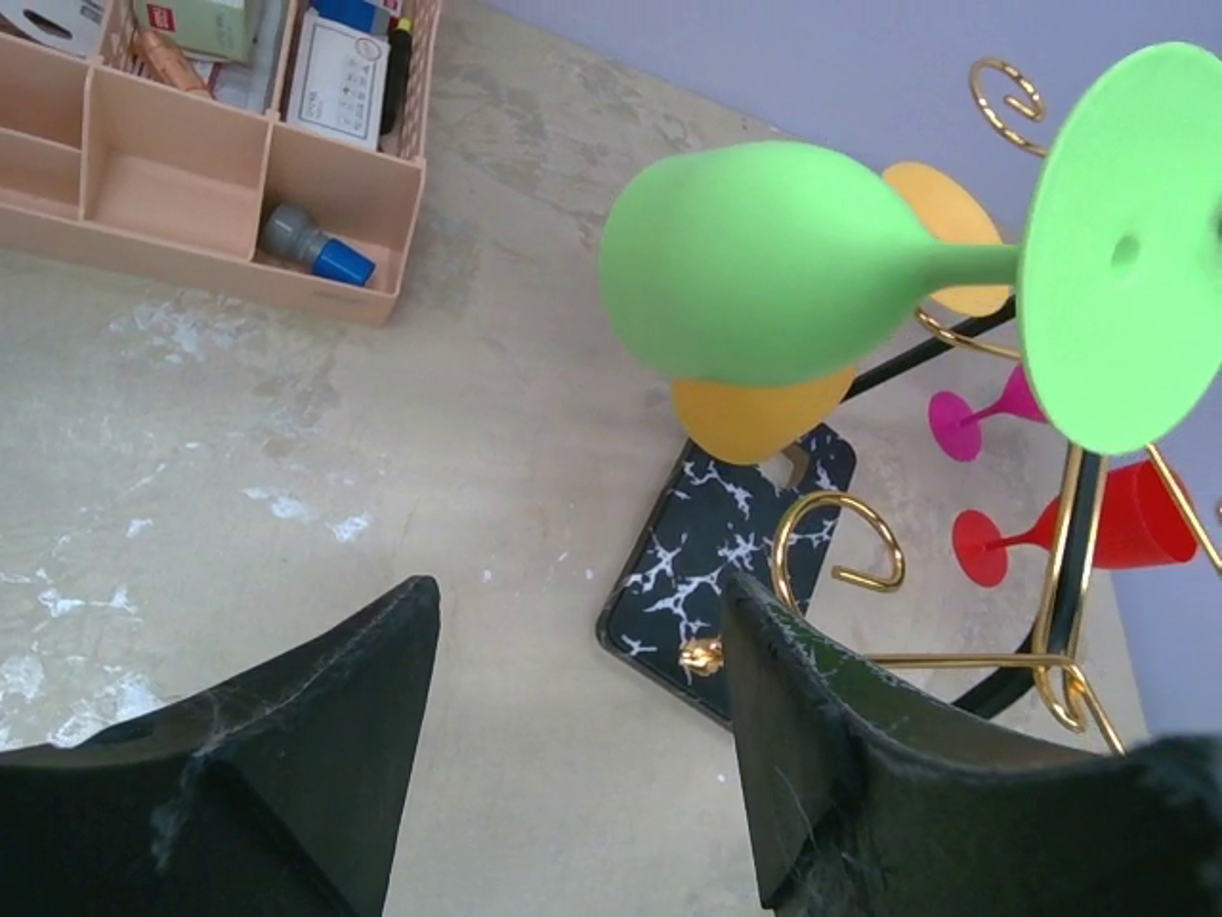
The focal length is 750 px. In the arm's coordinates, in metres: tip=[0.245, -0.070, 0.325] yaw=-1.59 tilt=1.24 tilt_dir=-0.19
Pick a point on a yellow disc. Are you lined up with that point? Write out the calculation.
Yellow disc: at (739, 425)
Where the gripper would land, going straight down: (339, 694)
Offset right in the image ≈ 0.164 m
Offset up in the image ≈ 0.133 m
Image right, in the arm's axes = (cos(yaw), sin(yaw)) = (cos(-1.59), sin(-1.59)) = (-0.019, -1.000)
Image up, in the arm's axes = (-sin(yaw), cos(yaw)) = (1.000, -0.019)
Move = offset right × image right + offset up × image up = 0.164 × (-0.019, -1.000) + 0.133 × (1.000, -0.019) = (0.130, -0.167) m
New position = tip + move = (0.245, -0.070) + (0.130, -0.167) = (0.375, -0.237) m
Length of the move = √(0.130² + (-0.167)²) = 0.212 m
Lined up (within 0.02 m)? 0.212 ≥ 0.02, so no
